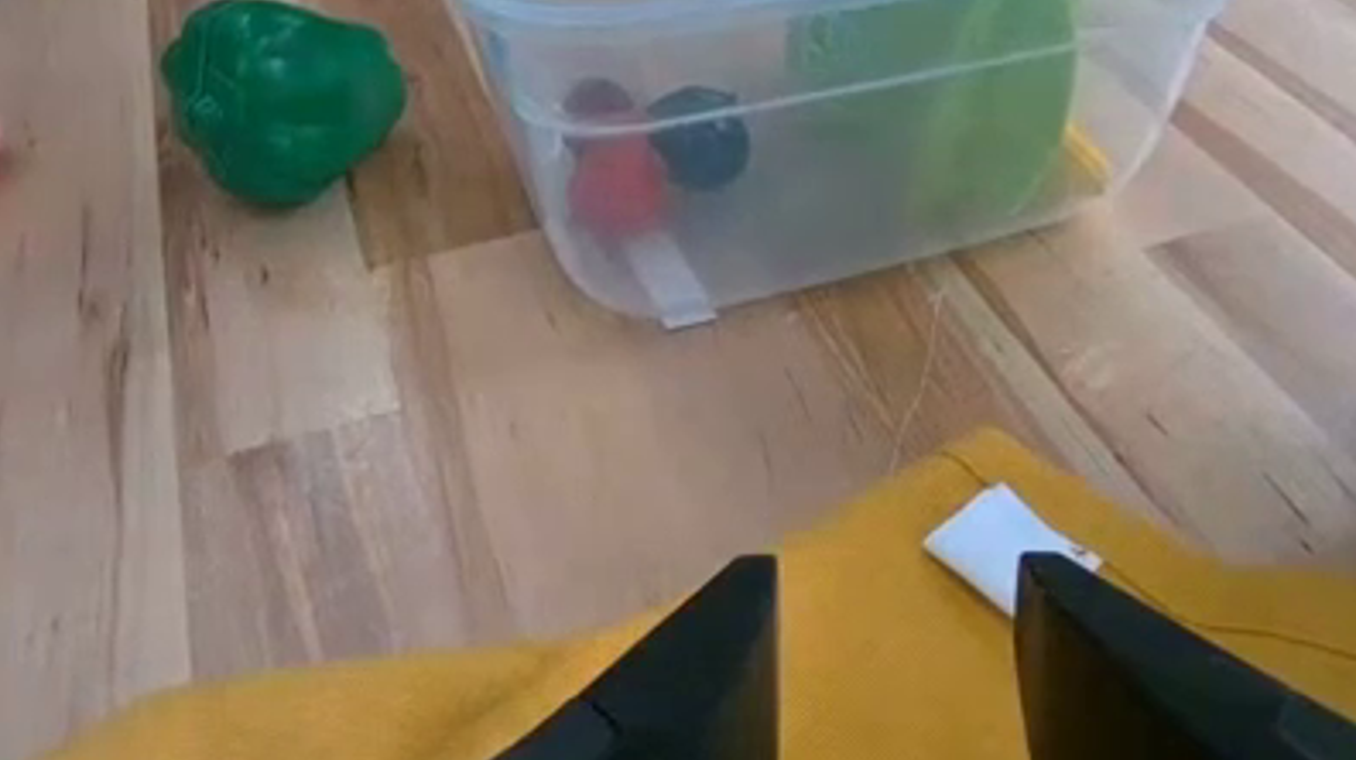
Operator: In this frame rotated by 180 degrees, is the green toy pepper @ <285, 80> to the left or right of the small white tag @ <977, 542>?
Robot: right
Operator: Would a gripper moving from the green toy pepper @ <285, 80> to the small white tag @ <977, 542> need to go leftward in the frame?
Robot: no
